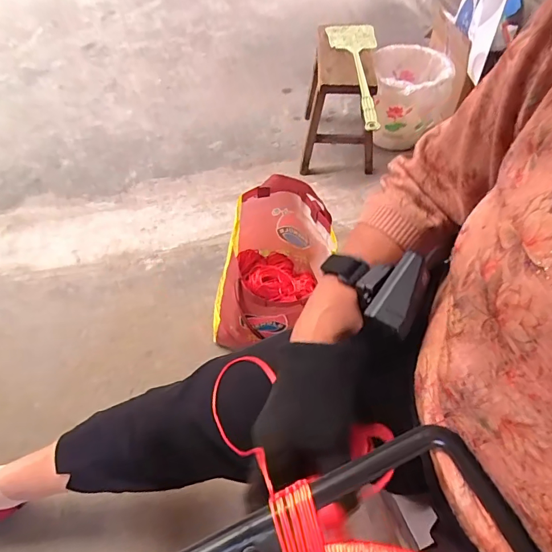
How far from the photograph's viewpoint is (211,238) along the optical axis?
107.3 cm

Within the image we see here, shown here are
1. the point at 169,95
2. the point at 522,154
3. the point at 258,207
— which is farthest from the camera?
the point at 169,95

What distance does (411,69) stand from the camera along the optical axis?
113.2 cm

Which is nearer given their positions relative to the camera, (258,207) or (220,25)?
(258,207)

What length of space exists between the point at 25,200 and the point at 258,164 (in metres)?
0.692

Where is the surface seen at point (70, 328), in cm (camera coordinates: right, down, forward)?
(-45.8, 11.8, 93.0)

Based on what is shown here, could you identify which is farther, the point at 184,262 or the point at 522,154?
the point at 184,262

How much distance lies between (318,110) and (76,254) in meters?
0.723

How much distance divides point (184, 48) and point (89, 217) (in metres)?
0.811

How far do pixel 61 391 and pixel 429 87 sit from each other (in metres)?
1.115

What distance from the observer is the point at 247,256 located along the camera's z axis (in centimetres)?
85.0

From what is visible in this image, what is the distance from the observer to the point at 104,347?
2.976ft

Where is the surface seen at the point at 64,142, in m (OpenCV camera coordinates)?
(-0.670, -0.424, 1.319)

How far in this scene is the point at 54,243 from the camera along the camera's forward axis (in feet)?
3.640

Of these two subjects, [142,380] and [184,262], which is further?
[184,262]

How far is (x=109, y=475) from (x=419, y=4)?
1.824 meters

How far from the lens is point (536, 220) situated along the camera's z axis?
217mm

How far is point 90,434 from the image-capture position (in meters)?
0.552

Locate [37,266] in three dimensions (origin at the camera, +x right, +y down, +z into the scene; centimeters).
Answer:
(-61.1, -2.3, 106.8)

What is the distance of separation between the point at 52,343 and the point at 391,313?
0.823 metres

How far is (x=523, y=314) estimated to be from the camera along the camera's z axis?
0.218 meters

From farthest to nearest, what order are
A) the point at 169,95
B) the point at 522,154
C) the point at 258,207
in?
1. the point at 169,95
2. the point at 258,207
3. the point at 522,154

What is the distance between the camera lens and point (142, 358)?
0.872 meters
